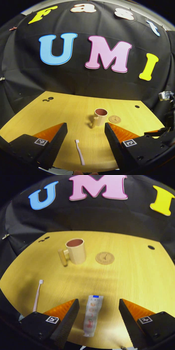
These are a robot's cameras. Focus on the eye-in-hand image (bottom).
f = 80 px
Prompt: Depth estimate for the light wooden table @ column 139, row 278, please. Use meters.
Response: I'd say 0.271 meters.

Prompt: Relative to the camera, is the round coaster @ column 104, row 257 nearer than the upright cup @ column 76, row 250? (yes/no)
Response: No

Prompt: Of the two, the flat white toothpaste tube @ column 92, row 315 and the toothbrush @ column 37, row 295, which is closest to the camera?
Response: The flat white toothpaste tube is closer.

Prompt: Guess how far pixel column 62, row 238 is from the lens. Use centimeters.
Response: It's about 59.7 centimeters away.

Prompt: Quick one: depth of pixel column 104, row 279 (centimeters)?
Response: I'd estimate 29.1 centimeters.

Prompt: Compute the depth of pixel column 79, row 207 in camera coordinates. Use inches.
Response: It's about 17.2 inches away.

